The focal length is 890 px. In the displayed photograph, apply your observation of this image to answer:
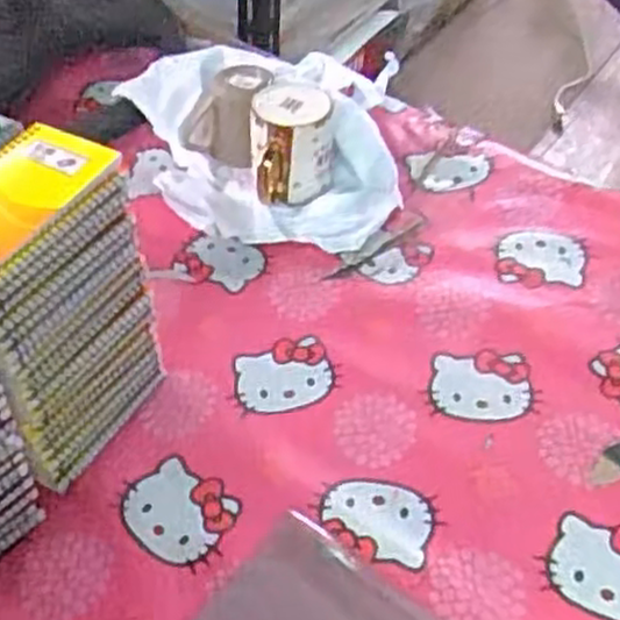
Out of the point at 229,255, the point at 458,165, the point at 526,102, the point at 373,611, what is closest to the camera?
the point at 373,611

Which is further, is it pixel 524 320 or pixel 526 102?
pixel 526 102

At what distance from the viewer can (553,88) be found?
152.9 centimetres

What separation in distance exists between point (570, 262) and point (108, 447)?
1.445 ft

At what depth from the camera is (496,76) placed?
1.515 meters

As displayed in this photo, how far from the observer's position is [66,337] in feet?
2.003

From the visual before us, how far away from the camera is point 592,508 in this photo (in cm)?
66.5

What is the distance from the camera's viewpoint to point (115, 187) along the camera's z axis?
58.7 cm

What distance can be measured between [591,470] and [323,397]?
0.672ft

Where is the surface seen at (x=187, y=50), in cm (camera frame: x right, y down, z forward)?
(-14.1, -30.0, 100.7)

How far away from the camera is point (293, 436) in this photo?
706mm

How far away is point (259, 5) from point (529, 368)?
586mm

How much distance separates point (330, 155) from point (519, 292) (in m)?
0.218

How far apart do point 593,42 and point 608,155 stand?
26.1 centimetres

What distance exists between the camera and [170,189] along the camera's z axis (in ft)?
2.781

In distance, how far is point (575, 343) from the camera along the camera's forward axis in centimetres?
76.3

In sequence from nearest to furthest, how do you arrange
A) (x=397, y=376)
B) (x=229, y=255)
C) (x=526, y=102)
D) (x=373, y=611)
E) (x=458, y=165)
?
(x=373, y=611), (x=397, y=376), (x=229, y=255), (x=458, y=165), (x=526, y=102)

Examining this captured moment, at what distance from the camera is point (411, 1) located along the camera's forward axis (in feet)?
4.335

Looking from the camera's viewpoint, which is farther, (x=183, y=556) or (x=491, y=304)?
(x=491, y=304)

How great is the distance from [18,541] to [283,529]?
191 mm

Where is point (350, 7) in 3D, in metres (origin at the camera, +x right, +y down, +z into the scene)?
(0.057, -0.427, 1.241)

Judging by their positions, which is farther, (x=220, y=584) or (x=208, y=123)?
(x=208, y=123)

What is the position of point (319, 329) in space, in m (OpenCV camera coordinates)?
(0.007, 0.016, 0.772)
